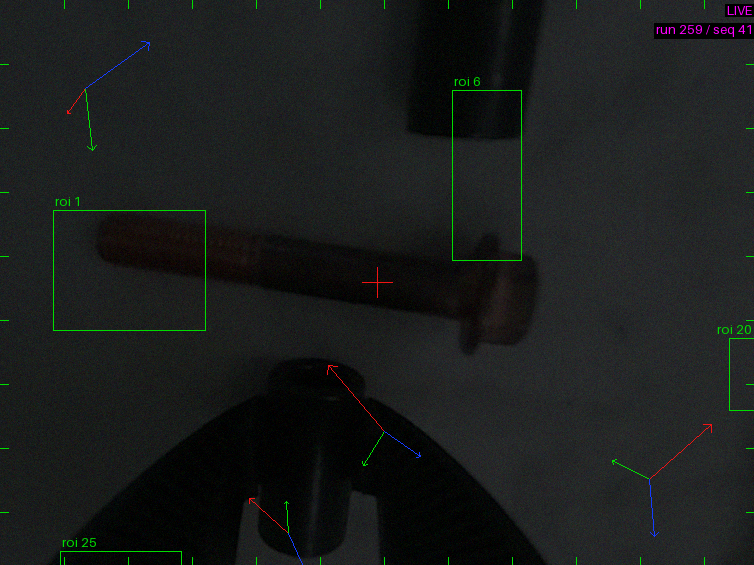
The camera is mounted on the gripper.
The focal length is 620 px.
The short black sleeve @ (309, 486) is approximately 0.02 metres in width.
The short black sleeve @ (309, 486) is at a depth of 0.12 metres.
